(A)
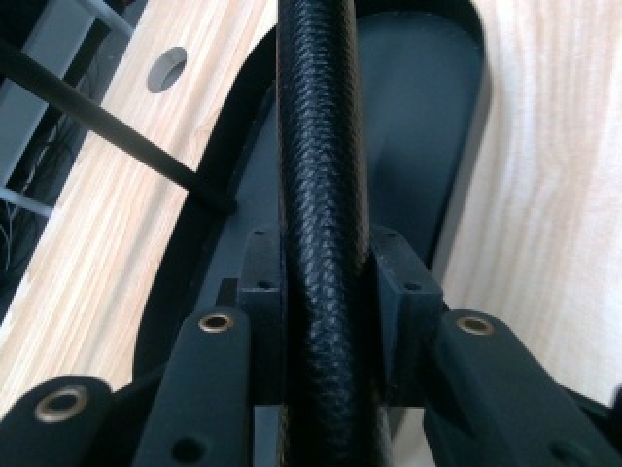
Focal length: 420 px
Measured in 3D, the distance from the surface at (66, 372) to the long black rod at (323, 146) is 301 mm.
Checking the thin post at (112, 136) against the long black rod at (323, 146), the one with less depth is the long black rod.
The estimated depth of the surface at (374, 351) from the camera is 88 mm.
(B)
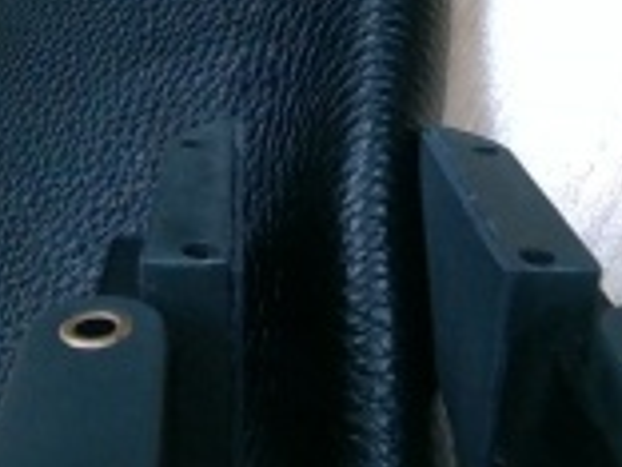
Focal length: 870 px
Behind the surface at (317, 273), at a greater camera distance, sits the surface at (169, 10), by 37 mm.
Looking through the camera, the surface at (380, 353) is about 90 mm away.
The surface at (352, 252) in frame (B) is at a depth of 95 mm.
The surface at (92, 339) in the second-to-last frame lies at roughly 300 mm from the camera.
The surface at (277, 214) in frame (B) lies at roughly 100 mm from the camera.
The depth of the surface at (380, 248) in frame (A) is 98 mm.
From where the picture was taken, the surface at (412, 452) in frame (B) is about 86 mm away.
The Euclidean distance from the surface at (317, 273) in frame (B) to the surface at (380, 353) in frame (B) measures 12 mm.
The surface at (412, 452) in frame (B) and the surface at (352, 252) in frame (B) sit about 21 mm from each other.
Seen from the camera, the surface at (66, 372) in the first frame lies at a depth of 302 mm.
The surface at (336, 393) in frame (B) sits 90 mm from the camera.
